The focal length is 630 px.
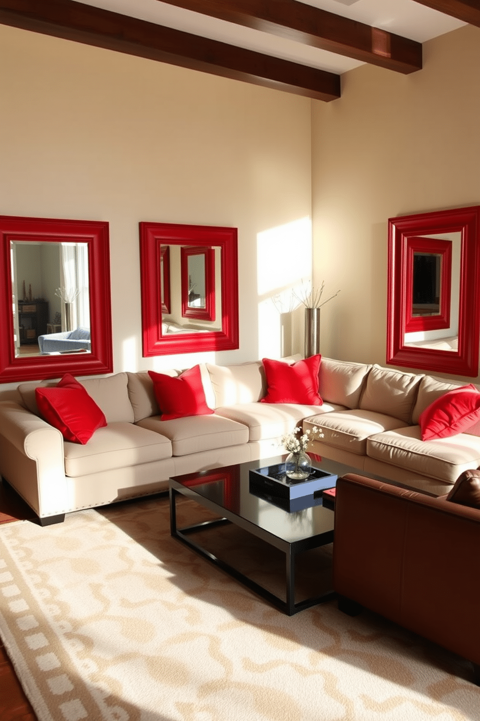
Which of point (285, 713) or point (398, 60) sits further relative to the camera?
point (398, 60)

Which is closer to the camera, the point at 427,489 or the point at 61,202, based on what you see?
the point at 427,489

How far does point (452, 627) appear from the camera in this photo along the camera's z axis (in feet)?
8.25

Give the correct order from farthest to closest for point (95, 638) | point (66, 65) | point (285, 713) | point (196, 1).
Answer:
point (66, 65)
point (196, 1)
point (95, 638)
point (285, 713)

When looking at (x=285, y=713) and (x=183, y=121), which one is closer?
(x=285, y=713)

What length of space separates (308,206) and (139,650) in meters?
4.93

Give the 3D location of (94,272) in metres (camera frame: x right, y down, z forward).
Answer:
(-1.22, -0.74, 5.29)

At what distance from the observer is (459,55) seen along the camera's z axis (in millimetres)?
4988

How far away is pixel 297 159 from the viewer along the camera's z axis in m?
6.45

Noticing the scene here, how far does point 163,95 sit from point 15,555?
13.0 feet

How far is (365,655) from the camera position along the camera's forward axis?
8.93ft

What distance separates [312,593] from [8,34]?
4.47m

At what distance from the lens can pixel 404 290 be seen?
563 cm

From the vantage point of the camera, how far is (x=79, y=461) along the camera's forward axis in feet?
14.0

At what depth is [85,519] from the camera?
14.1 feet

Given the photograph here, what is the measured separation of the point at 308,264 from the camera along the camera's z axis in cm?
667

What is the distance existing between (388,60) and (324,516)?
3.73m

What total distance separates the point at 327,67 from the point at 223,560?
4.60 metres

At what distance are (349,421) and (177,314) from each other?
1888 mm

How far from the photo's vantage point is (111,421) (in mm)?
5051

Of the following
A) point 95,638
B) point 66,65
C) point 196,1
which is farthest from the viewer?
point 66,65

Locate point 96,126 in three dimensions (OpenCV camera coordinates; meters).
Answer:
(-1.19, -1.93, 5.21)

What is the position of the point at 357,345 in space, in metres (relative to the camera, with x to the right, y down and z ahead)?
(1.16, -0.15, 6.23)
